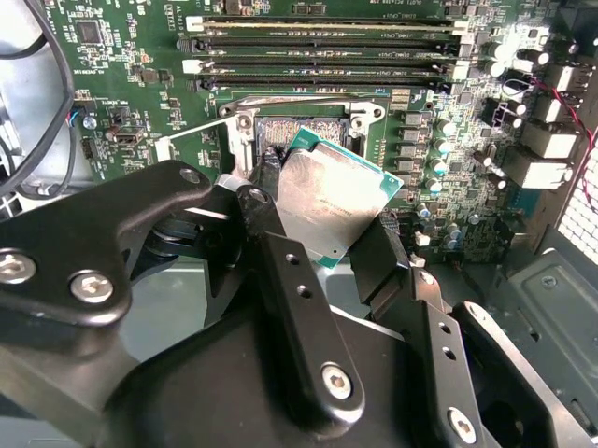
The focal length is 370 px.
Operator: Let me know the depth of point (199, 133). A rough figure will do. Answer in a sentence.
Robot: In camera coordinates, point (199, 133) has a depth of 24 centimetres.
Operator: How much more distant than the cpu near (332, 200) is point (61, 87)? A rough figure will do. Answer in a sentence.
Robot: The extra depth of point (61, 87) over the cpu near (332, 200) is 9 centimetres.
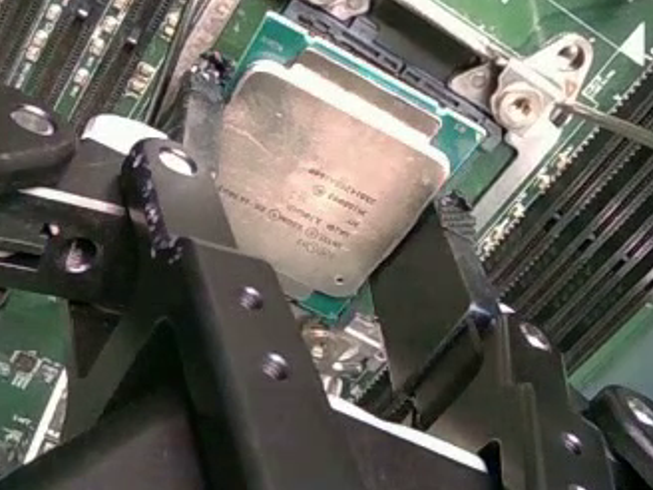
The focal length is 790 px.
Operator: Let me know the depth of the cpu near (337, 168). A rough figure will do. Answer in a sentence.
Robot: In camera coordinates, the cpu near (337, 168) has a depth of 15 centimetres.
Operator: How much more distant than point (160, 371) is point (150, 2)? A rough figure will do. Answer in a sentence.
Robot: The extra depth of point (150, 2) over point (160, 371) is 5 centimetres.
